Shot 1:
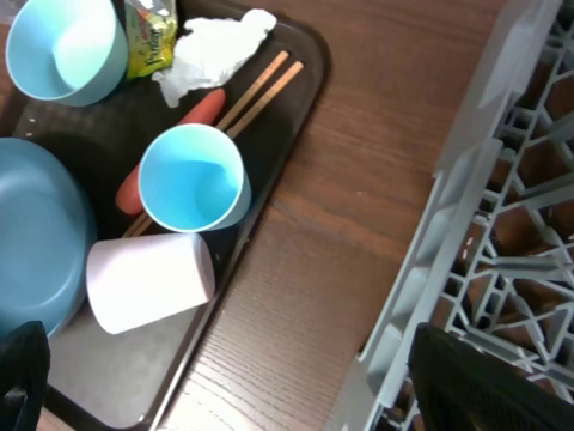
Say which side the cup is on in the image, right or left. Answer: left
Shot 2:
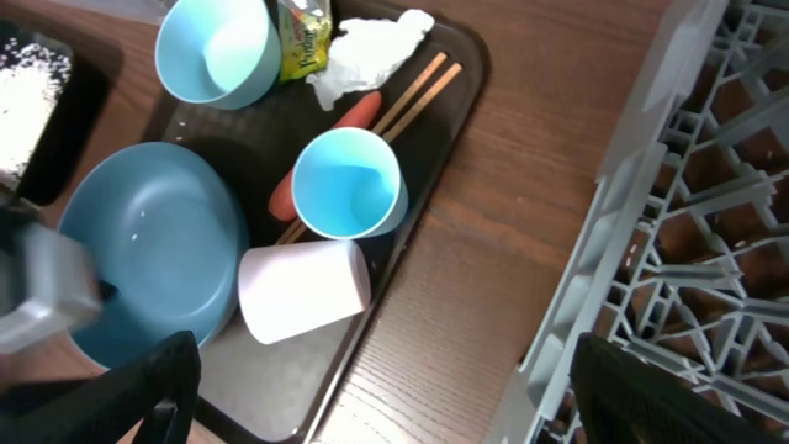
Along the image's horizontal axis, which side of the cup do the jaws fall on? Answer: right
